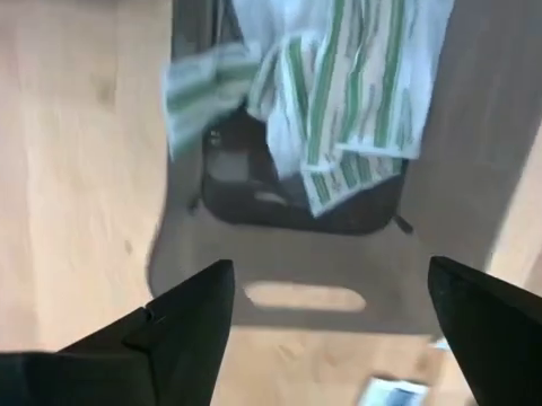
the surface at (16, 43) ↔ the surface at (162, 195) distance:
4 inches
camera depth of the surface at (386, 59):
7 inches
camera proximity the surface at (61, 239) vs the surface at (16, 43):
the surface at (16, 43)
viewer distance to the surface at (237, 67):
7 inches
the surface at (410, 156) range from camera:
8 inches
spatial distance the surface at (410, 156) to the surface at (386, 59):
2 inches
